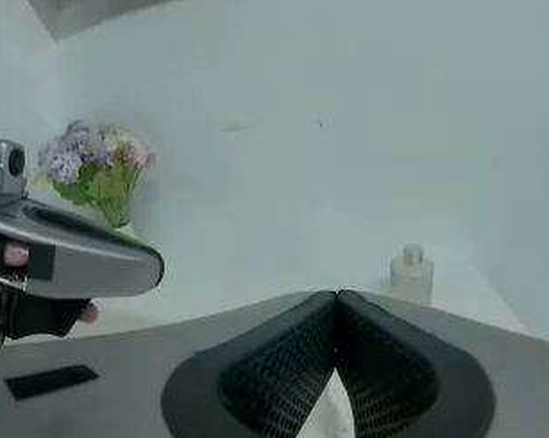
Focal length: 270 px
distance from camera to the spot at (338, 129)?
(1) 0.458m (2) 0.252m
(1)
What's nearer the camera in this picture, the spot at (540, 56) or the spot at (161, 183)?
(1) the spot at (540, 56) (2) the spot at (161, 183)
(1)
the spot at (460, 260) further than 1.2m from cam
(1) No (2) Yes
(1)
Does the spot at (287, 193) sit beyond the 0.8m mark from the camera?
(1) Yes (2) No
(2)
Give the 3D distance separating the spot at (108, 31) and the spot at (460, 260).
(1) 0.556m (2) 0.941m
(2)
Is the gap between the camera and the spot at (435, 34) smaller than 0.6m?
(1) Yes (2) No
(1)
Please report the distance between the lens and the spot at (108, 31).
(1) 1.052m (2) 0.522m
(2)
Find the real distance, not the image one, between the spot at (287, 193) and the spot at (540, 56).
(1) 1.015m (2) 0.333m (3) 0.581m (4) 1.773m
(3)
